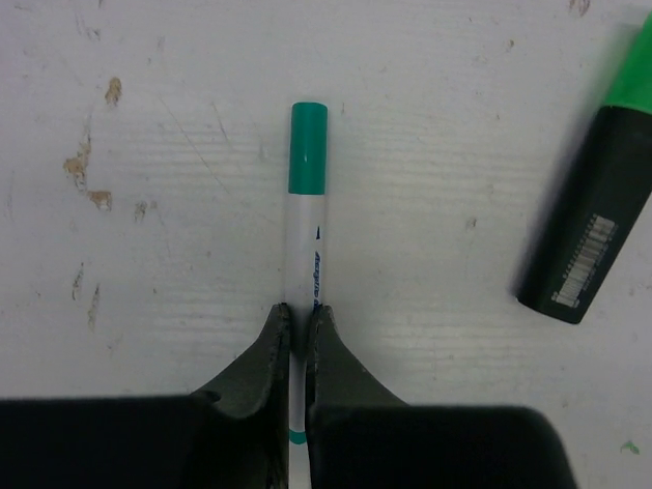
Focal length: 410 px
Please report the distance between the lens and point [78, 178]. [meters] The depth is 0.146 m.
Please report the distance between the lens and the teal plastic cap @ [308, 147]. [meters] The depth is 0.131 m.
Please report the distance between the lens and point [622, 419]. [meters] The depth is 0.156 m.
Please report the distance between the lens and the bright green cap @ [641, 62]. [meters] The depth is 0.125 m.
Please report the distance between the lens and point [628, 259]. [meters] The depth is 0.147 m.
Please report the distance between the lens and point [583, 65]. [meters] The depth is 0.138 m.
